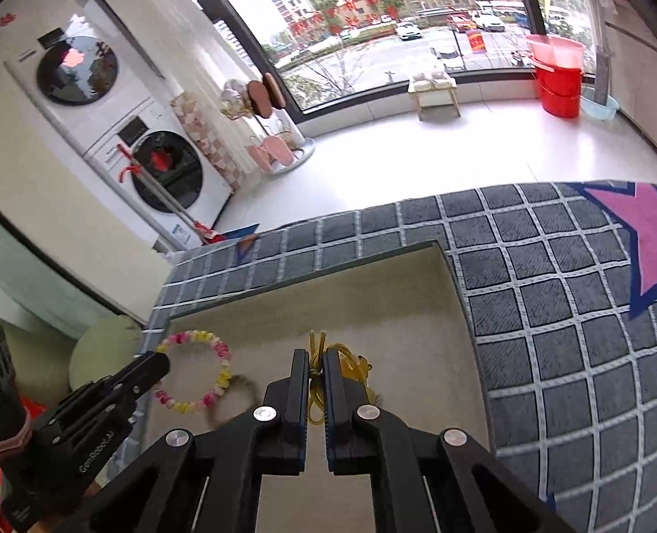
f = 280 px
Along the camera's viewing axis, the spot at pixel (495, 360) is 16 cm out.
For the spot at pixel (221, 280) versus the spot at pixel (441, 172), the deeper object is the spot at pixel (441, 172).
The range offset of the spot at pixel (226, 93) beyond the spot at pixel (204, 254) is 94 cm.
